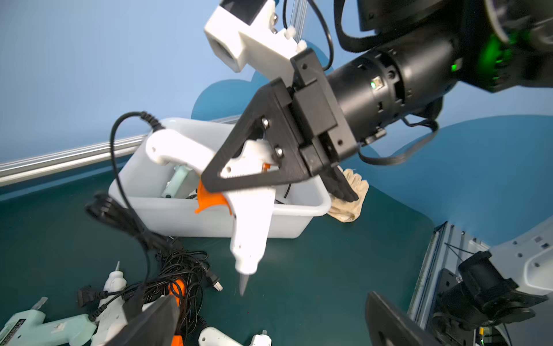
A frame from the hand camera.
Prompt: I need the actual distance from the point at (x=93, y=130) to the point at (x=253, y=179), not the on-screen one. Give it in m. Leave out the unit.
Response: 0.515

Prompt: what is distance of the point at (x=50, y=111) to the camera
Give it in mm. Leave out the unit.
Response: 384

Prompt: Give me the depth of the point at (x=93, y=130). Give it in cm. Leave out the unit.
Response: 44.7

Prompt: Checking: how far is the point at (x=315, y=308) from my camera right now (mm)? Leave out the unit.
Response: 350

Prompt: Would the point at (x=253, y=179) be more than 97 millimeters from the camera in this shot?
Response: yes

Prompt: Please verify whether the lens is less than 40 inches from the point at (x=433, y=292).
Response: yes

